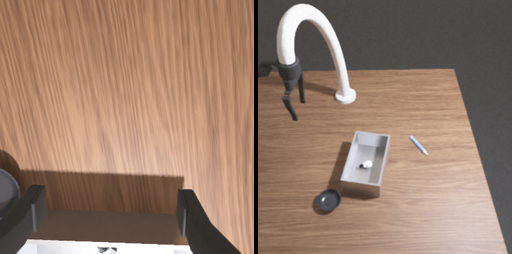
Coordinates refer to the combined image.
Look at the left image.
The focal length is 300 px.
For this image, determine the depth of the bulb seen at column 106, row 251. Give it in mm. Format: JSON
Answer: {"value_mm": 422}
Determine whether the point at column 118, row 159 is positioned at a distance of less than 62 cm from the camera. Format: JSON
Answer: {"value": true}
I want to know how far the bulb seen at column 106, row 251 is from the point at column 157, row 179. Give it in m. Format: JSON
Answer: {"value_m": 0.126}
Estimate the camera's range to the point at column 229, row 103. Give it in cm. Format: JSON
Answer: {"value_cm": 40.2}
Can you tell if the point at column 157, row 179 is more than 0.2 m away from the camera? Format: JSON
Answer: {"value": true}
